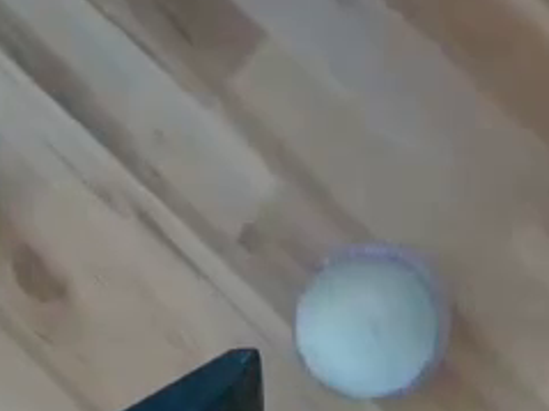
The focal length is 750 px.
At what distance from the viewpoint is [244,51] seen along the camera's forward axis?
0.343m

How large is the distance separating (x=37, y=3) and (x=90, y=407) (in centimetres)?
18.7

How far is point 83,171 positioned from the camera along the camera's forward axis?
362mm

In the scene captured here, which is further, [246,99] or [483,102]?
[246,99]

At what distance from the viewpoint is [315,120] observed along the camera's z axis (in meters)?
0.331

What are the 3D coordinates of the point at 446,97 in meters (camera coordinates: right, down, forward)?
(0.075, -0.046, 0.315)

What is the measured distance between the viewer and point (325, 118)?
0.330 meters

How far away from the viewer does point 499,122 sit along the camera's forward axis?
30.8cm

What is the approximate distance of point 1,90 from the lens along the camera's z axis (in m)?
0.376

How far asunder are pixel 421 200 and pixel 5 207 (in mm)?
193

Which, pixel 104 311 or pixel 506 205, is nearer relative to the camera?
pixel 506 205

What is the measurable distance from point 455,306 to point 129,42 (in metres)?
0.189

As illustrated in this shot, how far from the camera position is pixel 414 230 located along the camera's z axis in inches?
12.44

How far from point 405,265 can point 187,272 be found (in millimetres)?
106

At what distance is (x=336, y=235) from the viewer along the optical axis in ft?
1.068

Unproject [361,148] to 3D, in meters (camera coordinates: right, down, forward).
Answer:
(0.039, -0.025, 0.325)

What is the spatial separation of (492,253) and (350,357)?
0.076m

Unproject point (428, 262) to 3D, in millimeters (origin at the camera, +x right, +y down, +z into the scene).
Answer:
(67, 25, 313)

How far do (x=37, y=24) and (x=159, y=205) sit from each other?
0.337 feet

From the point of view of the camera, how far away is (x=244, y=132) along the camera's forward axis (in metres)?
0.341
